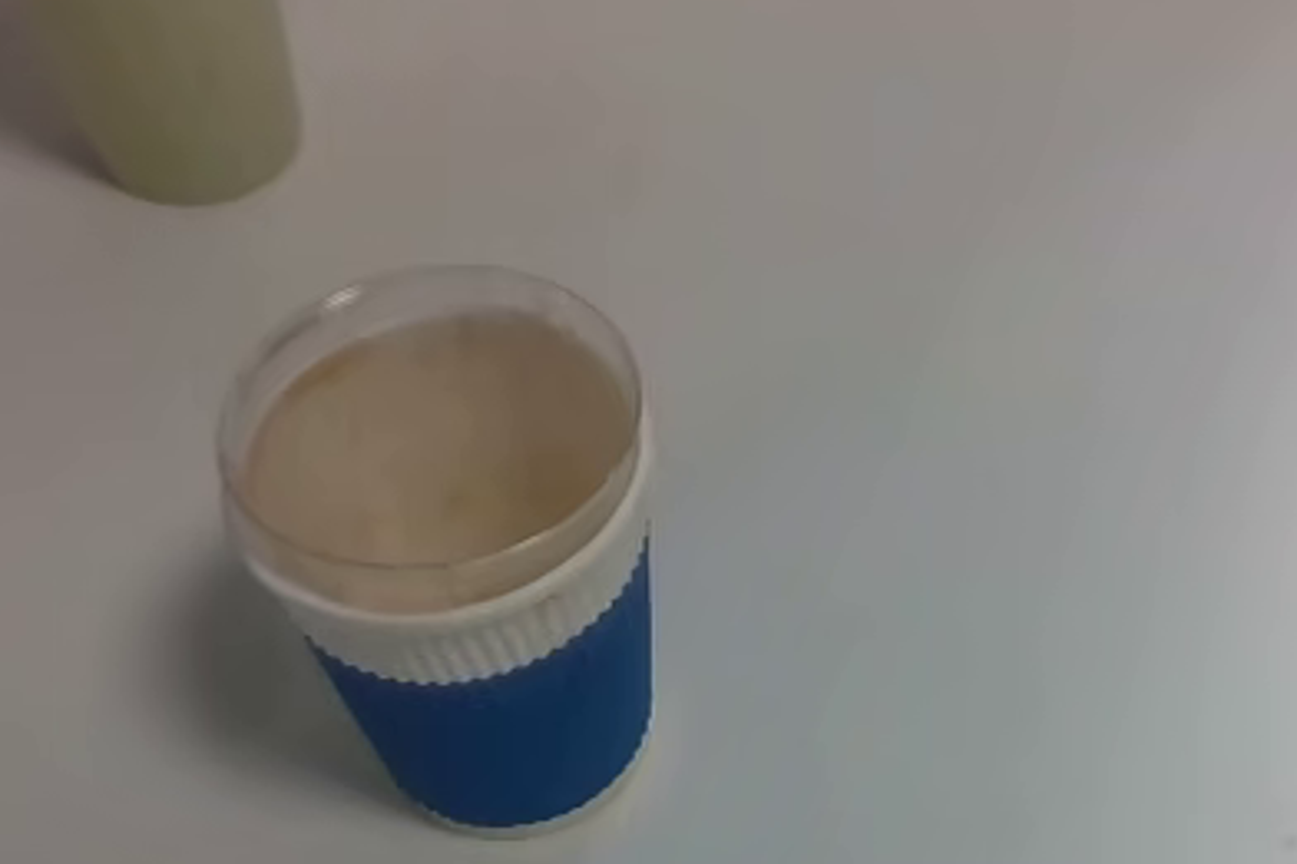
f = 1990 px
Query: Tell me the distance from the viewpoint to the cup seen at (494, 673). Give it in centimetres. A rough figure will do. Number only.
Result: 34
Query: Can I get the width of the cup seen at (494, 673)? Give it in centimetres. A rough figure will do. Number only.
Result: 7
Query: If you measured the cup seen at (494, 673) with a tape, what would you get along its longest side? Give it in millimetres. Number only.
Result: 105
